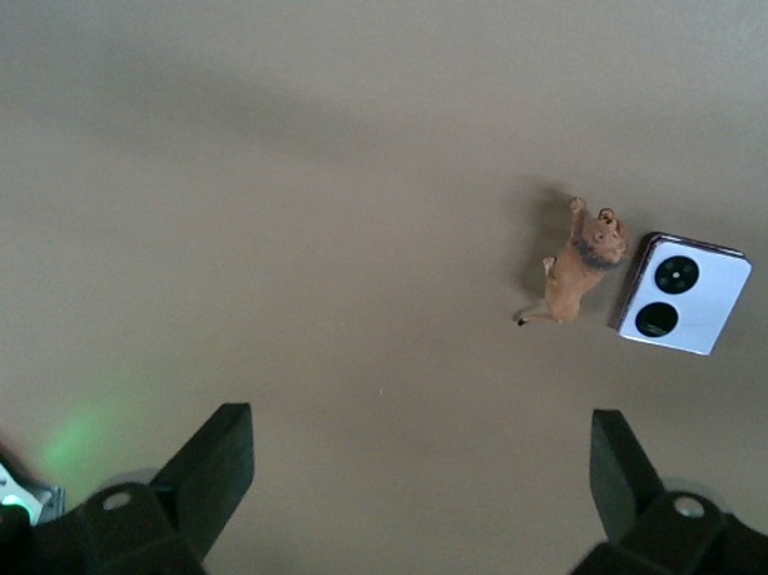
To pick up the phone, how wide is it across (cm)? 8.0 centimetres
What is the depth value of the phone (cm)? 42.0 centimetres, roughly.
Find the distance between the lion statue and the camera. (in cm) Somewhere near 37.7 centimetres.
